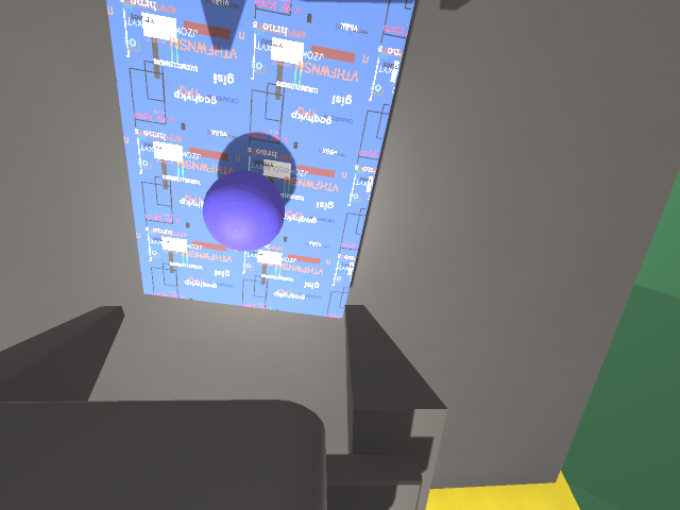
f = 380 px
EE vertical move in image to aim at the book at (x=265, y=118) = up
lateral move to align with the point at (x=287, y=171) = 0.7 cm right
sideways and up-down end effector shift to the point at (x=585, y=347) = 23.3 cm right, 14.6 cm down
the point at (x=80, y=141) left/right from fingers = 11.4 cm left
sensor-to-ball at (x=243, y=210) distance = 17.3 cm
